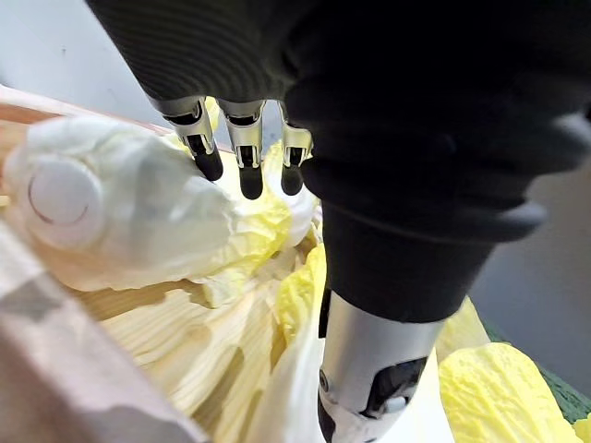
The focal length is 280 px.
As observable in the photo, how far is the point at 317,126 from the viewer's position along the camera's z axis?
6.1 cm

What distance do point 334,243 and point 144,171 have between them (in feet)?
0.375

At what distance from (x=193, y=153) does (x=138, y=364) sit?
10.7 centimetres

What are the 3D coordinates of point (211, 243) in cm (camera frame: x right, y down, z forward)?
(-5.6, 0.7, 17.0)

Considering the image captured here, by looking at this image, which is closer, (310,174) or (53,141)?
(310,174)

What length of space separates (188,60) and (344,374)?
0.309 ft

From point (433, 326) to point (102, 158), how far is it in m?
0.149

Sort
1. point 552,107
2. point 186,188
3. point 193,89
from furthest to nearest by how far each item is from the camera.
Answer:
point 186,188 > point 193,89 > point 552,107

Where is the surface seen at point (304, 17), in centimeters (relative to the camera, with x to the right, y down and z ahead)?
(0.0, -3.8, 5.0)

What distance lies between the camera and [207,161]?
0.514 ft

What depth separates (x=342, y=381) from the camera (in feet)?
0.243

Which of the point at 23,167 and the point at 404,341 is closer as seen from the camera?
the point at 404,341

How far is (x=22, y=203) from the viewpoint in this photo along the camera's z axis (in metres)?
0.119

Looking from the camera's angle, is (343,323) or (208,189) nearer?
(343,323)

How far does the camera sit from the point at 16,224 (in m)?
0.122

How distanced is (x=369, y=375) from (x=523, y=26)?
2.82 inches

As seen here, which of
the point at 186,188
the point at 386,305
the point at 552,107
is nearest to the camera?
the point at 552,107

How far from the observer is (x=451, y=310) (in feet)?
0.210

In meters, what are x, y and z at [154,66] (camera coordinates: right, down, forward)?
(-0.045, -0.050, 0.084)

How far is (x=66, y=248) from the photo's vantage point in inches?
5.38

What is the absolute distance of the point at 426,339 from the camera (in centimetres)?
6.5

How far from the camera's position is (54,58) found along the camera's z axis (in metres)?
0.783
